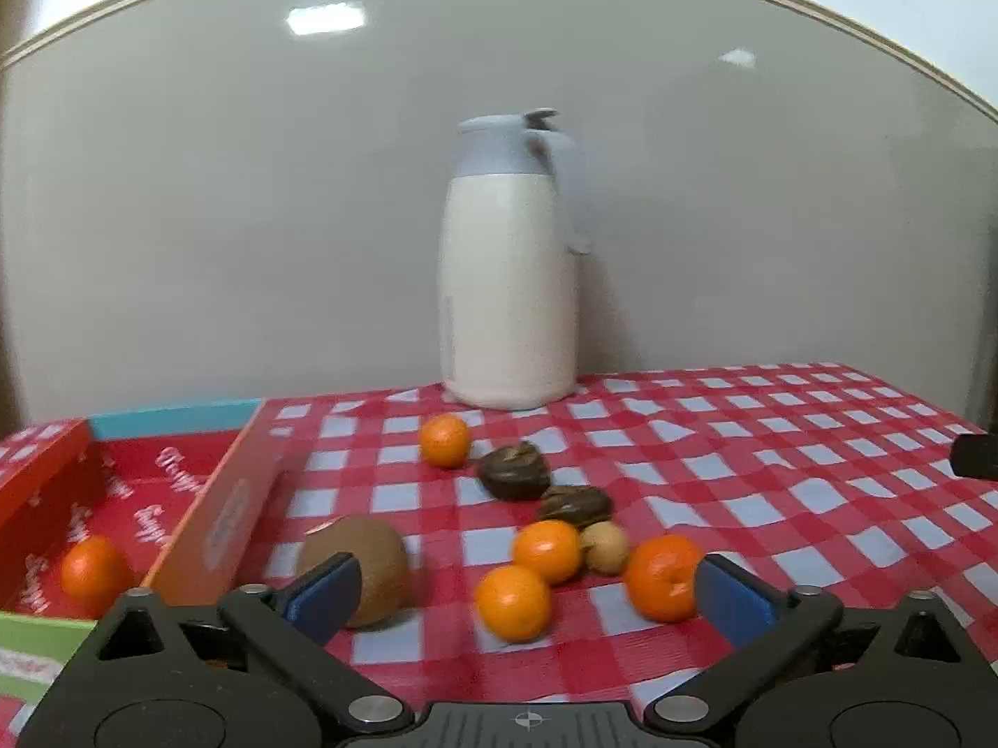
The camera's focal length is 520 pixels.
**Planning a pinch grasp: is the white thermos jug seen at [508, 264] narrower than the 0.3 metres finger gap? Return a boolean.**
true

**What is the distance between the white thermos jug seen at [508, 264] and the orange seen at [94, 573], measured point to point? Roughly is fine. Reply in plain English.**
Roughly 0.37 metres.

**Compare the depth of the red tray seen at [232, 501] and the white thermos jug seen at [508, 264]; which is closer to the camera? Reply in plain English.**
It's the red tray.

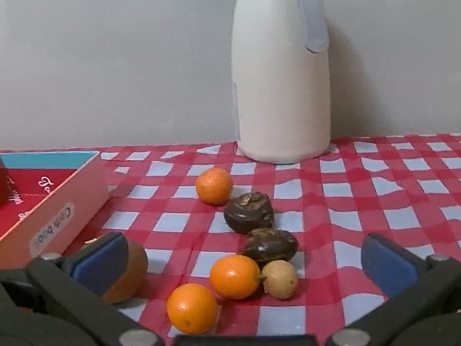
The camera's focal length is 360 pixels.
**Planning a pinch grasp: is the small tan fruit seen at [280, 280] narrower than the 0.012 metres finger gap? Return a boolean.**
false

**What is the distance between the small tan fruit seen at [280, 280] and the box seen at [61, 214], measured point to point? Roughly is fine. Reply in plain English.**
Roughly 0.20 metres.

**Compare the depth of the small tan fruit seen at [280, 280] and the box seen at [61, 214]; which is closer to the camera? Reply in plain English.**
It's the small tan fruit.

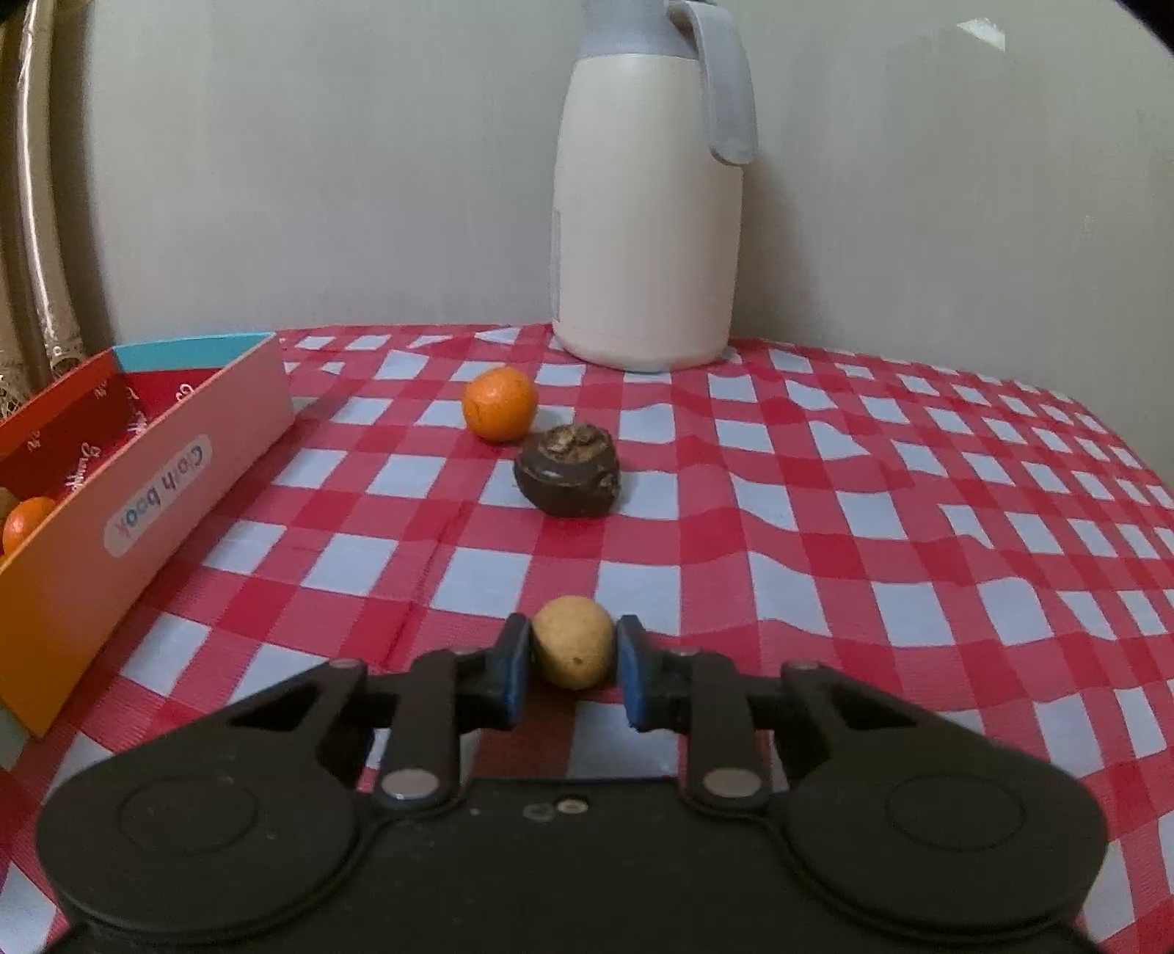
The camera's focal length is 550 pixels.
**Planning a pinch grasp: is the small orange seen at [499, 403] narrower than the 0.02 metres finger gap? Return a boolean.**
false

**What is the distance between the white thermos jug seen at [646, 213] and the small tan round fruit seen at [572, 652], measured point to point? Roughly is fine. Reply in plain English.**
Roughly 0.27 metres.

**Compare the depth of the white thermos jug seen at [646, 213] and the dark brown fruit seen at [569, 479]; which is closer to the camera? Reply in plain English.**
It's the dark brown fruit.

